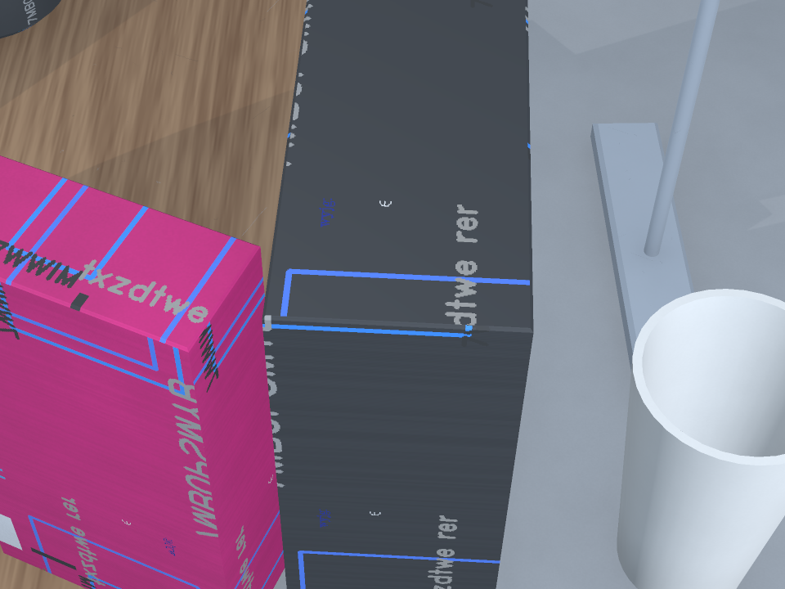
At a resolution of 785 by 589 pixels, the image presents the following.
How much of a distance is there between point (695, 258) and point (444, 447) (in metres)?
0.276

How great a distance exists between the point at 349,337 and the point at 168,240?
0.072 metres

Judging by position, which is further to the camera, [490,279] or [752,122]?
[752,122]

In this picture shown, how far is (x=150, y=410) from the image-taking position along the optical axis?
385mm

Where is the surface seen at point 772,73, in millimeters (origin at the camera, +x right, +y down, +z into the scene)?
(185, -108, 686)

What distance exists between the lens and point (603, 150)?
0.634m

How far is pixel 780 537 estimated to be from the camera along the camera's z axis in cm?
52.2

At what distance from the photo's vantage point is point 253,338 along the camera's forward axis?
39.6 cm

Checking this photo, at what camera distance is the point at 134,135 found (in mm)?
650

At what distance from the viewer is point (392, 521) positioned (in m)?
0.395

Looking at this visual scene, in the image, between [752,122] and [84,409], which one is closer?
[84,409]

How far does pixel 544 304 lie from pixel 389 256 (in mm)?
260

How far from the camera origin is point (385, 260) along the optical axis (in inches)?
13.36

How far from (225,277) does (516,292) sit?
3.20 inches

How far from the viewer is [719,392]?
485mm

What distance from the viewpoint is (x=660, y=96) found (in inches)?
26.56

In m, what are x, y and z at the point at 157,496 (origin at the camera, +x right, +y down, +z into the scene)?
(-0.070, 0.060, 0.422)

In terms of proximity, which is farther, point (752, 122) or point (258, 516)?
point (752, 122)

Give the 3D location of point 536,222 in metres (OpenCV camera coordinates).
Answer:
(0.063, -0.032, 0.621)

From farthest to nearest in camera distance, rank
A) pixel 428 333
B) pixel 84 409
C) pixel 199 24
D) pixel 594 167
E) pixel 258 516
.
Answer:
1. pixel 199 24
2. pixel 594 167
3. pixel 258 516
4. pixel 84 409
5. pixel 428 333

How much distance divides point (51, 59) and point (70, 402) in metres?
0.325

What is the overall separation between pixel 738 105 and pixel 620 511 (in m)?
0.255

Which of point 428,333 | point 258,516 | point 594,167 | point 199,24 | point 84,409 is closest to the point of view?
point 428,333
